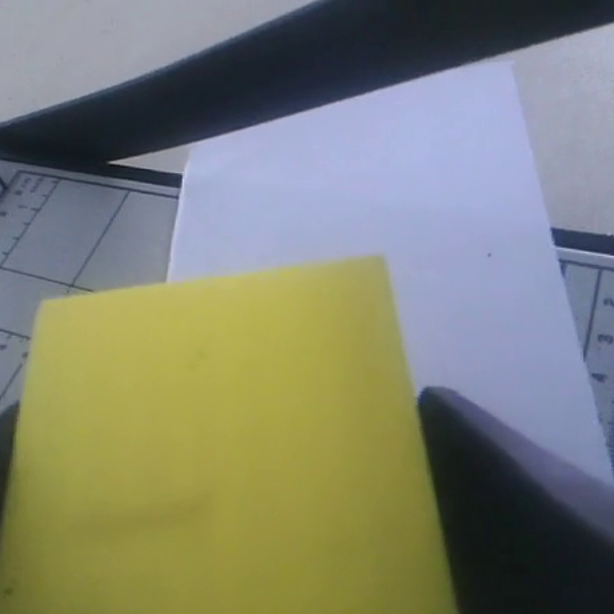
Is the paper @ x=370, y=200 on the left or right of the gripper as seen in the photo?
right
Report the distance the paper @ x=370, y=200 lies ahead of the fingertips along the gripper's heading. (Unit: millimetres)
87
